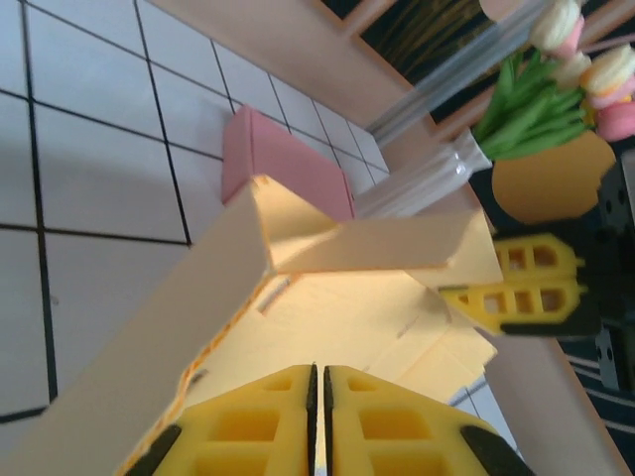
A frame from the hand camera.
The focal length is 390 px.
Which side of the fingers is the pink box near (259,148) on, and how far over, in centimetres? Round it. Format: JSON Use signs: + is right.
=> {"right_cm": -6}
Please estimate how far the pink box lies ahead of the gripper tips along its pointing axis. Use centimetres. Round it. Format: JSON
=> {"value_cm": 30}
